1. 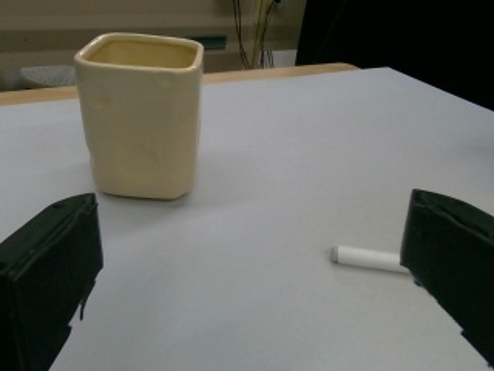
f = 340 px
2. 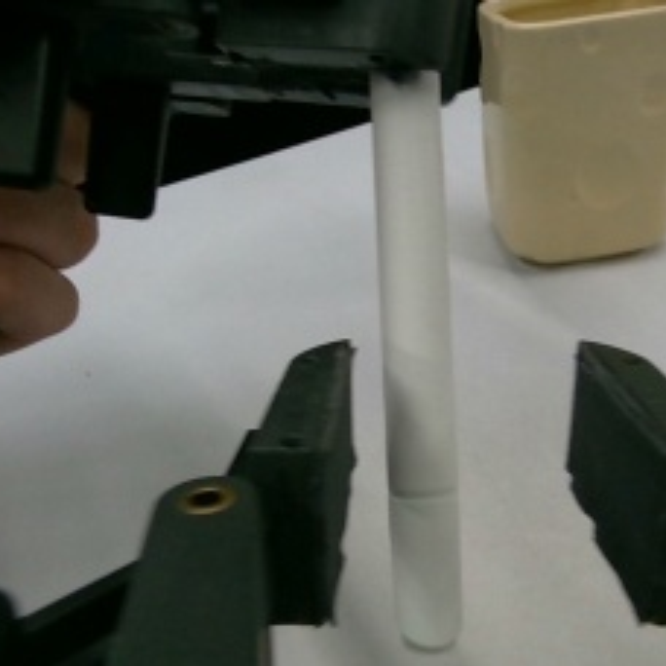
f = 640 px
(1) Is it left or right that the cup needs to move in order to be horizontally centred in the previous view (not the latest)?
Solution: Right.
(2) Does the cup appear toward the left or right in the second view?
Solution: Right.
